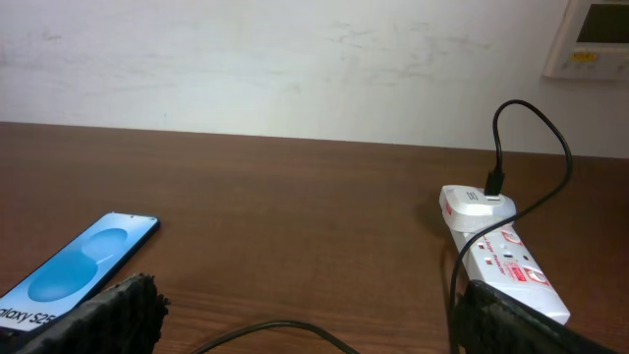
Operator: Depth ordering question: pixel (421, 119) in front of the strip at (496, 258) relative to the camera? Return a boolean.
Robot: false
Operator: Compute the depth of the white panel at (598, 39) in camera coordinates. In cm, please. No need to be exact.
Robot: about 50cm
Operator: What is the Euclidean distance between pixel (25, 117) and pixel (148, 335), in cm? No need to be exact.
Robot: about 82cm
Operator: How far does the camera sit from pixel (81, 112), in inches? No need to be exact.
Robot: about 26in
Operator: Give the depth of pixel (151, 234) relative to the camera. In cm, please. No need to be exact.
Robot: about 37cm
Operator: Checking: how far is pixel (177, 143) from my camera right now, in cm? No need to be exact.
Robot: about 60cm
